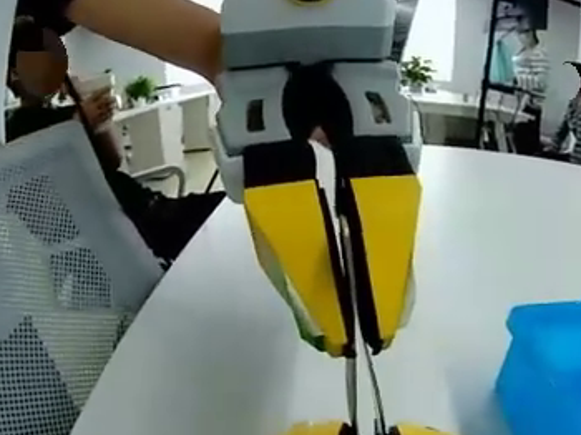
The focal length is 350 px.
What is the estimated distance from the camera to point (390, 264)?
82 mm

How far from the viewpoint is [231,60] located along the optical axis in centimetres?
14.9

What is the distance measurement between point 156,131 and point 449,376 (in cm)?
352.9

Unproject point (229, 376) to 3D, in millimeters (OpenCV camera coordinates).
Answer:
(-38, 88, 185)

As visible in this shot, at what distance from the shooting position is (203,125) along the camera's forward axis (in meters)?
4.079

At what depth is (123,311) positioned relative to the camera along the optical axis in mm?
263

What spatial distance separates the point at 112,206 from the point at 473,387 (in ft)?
0.967

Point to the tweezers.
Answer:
(354, 395)

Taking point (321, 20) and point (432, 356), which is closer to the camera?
point (321, 20)

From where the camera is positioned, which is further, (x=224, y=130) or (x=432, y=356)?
(x=432, y=356)

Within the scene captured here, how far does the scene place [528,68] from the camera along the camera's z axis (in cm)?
155.3

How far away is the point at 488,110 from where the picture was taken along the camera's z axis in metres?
1.905

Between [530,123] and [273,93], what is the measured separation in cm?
250.1

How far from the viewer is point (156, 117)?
3.190m

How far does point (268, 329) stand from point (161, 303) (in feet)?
0.308

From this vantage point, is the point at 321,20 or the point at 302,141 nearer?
the point at 302,141

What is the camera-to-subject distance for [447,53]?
3731 millimetres

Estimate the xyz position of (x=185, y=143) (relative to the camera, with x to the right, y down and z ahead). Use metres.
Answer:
(-1.316, -0.916, 4.129)
